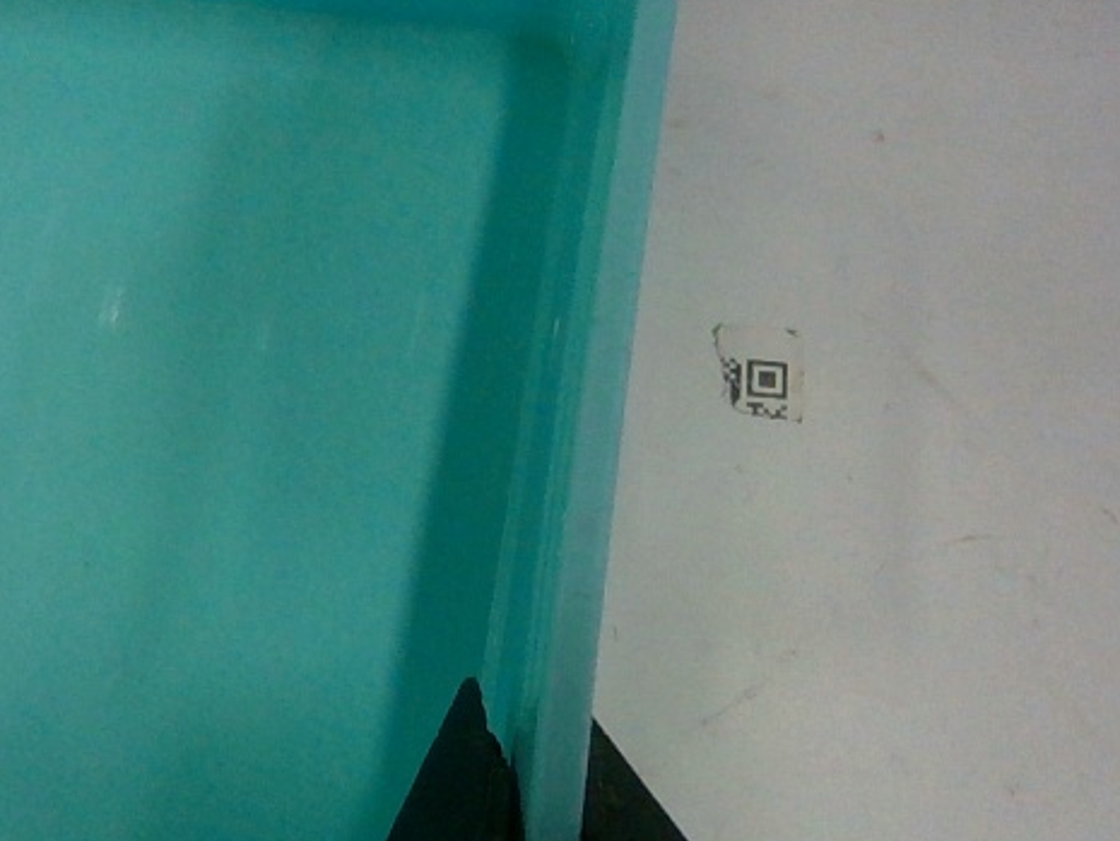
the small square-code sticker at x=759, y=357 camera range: 19.9 centimeters.
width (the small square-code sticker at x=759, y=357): 1.6 centimeters.
